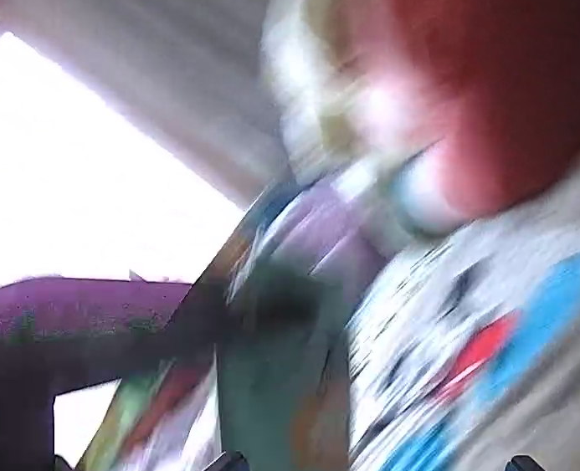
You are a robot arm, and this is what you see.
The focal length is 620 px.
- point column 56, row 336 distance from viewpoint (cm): 16.2
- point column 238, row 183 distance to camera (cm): 202.4
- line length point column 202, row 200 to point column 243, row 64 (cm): 46.5
